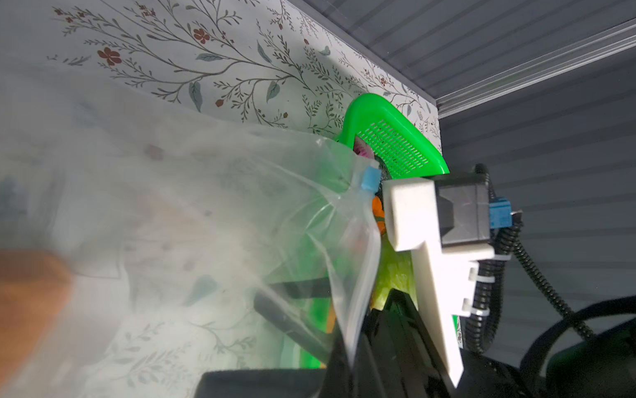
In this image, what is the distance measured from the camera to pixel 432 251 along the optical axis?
0.121 meters

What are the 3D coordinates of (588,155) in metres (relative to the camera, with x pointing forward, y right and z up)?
(0.491, 0.537, 0.080)

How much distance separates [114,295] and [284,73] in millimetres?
289

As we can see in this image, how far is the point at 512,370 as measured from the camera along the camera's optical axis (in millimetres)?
149

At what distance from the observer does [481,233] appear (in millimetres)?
120

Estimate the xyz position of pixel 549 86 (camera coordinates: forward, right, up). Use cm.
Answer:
(54.7, 50.6, 23.0)

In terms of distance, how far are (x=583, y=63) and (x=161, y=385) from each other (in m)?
0.815

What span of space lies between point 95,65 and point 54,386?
225 millimetres

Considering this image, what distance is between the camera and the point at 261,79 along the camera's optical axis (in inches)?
13.87

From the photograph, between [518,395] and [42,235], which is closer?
[518,395]

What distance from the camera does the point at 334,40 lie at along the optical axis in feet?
1.480

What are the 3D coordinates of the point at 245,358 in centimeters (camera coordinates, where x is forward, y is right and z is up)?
(28.1, -6.7, -14.2)

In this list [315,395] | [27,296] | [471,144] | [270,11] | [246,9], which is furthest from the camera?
[471,144]

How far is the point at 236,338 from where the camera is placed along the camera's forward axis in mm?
279

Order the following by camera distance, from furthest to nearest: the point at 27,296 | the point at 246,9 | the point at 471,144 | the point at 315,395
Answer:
the point at 471,144 → the point at 246,9 → the point at 27,296 → the point at 315,395

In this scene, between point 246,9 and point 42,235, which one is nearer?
point 42,235

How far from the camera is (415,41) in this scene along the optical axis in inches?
20.57

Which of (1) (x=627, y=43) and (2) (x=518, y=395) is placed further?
(1) (x=627, y=43)

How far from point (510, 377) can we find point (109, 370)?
27.7 cm

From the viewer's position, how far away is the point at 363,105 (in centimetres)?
32.3

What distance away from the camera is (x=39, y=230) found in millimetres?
215

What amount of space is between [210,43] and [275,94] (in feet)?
0.284

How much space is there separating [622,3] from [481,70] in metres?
0.234
